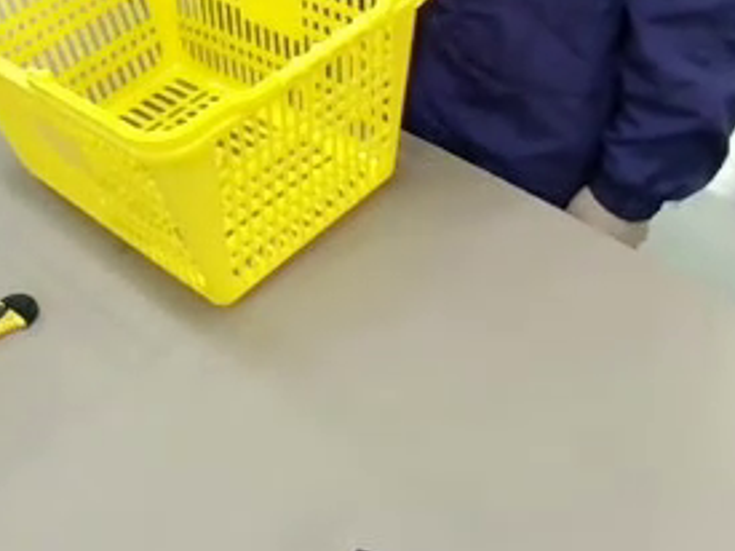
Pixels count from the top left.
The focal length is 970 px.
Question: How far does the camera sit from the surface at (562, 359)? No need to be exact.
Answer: Roughly 25 inches.

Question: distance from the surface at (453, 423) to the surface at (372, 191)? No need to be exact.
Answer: Roughly 9 inches.

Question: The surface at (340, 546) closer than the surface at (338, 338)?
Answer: Yes.

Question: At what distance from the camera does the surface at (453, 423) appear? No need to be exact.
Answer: Roughly 24 inches.

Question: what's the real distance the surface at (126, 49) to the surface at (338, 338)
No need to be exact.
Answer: Roughly 15 inches.

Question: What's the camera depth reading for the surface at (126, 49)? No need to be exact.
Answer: Roughly 34 inches.

